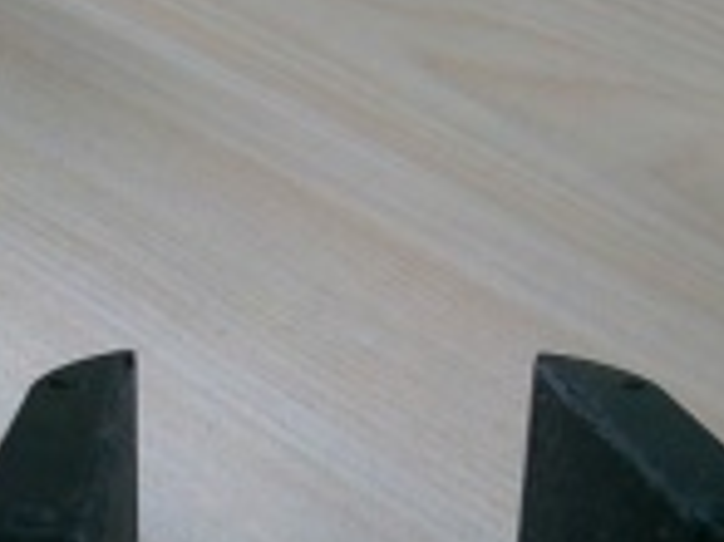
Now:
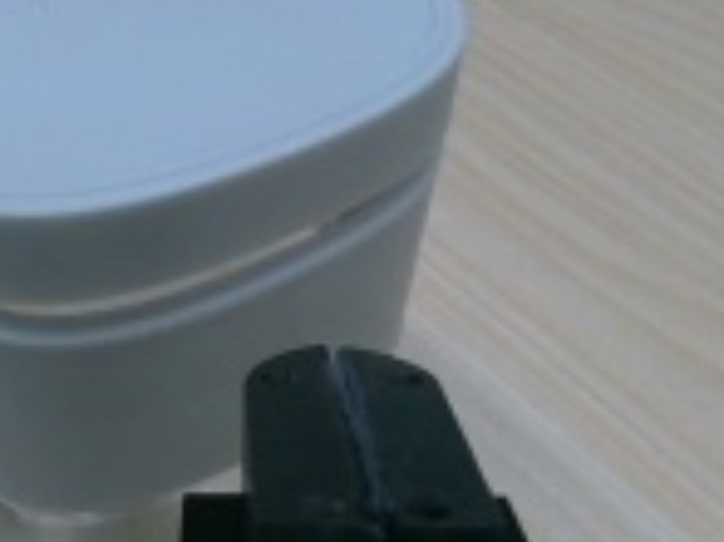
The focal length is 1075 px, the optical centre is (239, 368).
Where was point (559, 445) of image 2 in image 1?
[127, 32]
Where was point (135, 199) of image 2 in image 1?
out of view
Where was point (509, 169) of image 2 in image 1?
out of view
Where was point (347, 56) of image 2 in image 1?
out of view
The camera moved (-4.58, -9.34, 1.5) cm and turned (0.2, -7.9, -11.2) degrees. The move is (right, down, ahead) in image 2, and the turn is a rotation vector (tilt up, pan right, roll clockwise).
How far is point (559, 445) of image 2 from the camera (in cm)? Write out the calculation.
In image 1: (127, 32)
Lens distortion: small
Without the rotation = (127, 32) rotated by (-0.2, 7.9, 11.2) degrees = (342, 35)
Disparity in y = 35 − 445 = -410 px
Pixels from centre = 35 − 368 = -333 px
Depth = (focal length × move down − pixels from centre × move ahead) ÷ disparity = (1075 × (-9.34) − (-333) × 1.5) ÷ (-410) = (-10040.5 − (-499.5)) ÷ (-410) = -9541 ÷ (-410) = 23.3 cm
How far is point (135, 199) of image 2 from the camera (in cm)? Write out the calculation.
In image 1: out of view, so can't triangulate
Estimated depth ≈ 10.5 cm
